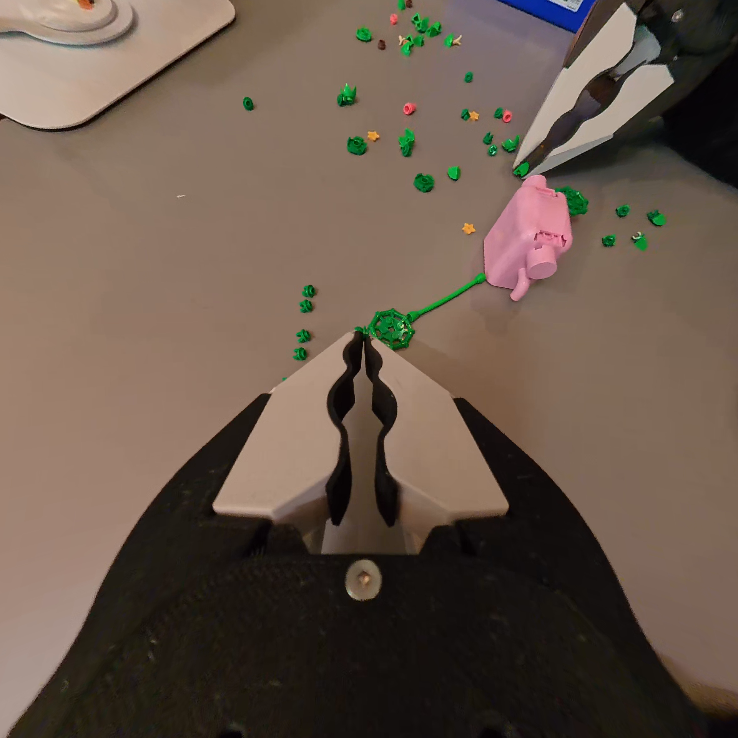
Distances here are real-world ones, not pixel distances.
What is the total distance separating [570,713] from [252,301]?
0.201m

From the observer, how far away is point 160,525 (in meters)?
0.061

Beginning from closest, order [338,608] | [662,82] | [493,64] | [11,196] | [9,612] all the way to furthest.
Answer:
[338,608] < [9,612] < [11,196] < [662,82] < [493,64]

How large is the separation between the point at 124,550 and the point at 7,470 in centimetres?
14.8

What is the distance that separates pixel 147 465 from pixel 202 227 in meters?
0.151

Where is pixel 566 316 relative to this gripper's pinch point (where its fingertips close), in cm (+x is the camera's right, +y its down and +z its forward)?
(14.5, -2.4, 7.5)

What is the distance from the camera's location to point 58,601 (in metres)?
0.130

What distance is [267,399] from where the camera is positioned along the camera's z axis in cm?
9.5

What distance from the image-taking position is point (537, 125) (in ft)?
0.809

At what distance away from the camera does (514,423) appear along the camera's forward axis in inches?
7.54

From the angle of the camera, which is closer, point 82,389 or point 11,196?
point 82,389

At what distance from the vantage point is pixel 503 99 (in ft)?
1.026

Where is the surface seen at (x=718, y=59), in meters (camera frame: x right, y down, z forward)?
(0.238, -0.211, 0.211)

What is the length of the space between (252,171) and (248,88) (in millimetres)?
94

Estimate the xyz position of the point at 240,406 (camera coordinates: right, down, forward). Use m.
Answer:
(-0.071, 0.021, 0.169)

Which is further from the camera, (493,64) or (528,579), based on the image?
(493,64)

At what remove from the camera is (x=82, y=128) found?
0.218 metres

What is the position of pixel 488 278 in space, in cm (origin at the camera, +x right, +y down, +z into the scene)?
(8.6, -6.5, 22.3)

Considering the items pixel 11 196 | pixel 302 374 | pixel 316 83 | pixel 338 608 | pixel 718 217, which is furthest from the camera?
pixel 718 217

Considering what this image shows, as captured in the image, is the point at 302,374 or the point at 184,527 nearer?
the point at 184,527

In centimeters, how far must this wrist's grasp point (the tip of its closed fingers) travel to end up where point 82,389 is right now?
15.0

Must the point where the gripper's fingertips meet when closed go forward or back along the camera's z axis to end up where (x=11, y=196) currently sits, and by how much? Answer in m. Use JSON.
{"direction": "forward", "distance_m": 0.039}

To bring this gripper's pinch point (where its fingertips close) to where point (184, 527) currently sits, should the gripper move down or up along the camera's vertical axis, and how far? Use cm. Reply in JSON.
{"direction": "down", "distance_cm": 4.6}

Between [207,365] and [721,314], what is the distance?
1.280 feet

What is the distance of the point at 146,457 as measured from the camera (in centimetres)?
15.4

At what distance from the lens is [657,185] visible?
302 millimetres

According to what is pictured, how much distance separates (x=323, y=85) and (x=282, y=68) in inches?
1.54
